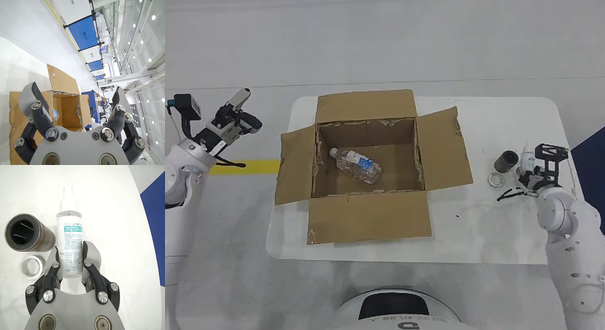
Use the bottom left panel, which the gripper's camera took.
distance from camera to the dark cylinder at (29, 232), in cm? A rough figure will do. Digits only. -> 12
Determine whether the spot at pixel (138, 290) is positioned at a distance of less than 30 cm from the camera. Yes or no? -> yes
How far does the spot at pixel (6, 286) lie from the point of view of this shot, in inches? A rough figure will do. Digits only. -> 6
